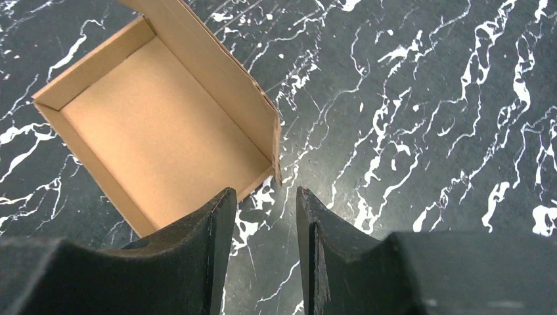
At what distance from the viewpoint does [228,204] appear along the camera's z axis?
128 mm

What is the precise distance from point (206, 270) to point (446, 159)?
0.954 ft

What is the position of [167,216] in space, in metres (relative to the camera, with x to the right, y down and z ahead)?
(-0.110, 0.055, 0.281)

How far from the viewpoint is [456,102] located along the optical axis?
306 millimetres

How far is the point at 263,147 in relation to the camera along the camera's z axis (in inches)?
10.73

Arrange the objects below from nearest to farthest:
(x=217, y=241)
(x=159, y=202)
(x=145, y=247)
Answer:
(x=145, y=247)
(x=217, y=241)
(x=159, y=202)

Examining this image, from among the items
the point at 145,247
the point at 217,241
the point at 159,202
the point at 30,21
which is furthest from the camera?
the point at 30,21

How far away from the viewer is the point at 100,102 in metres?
0.295

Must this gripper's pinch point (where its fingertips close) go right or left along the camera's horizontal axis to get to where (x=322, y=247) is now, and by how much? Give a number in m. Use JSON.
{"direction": "right", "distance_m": 0.019}

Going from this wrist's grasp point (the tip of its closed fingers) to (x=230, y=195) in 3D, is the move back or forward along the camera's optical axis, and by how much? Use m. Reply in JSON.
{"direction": "back", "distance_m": 0.020}

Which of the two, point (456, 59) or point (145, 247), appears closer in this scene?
point (145, 247)

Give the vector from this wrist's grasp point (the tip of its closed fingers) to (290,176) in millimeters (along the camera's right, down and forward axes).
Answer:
(20, -2, 141)

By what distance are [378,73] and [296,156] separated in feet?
0.422

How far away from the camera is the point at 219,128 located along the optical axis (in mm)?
295

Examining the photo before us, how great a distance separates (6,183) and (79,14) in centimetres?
19.3

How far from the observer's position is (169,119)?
29.5 centimetres

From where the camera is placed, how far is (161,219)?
280 mm

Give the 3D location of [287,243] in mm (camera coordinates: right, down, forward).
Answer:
(8, 82, 281)

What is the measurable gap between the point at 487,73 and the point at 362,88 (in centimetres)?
14.3

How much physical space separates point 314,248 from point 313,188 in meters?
0.208

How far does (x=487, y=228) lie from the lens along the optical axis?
288 mm

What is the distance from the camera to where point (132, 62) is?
303mm

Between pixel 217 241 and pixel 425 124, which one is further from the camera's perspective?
pixel 425 124

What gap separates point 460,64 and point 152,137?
1.126 ft

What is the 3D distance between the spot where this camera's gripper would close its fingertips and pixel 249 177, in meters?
0.141

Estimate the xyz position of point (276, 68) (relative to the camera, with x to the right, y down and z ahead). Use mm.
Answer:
(-3, -99, 306)
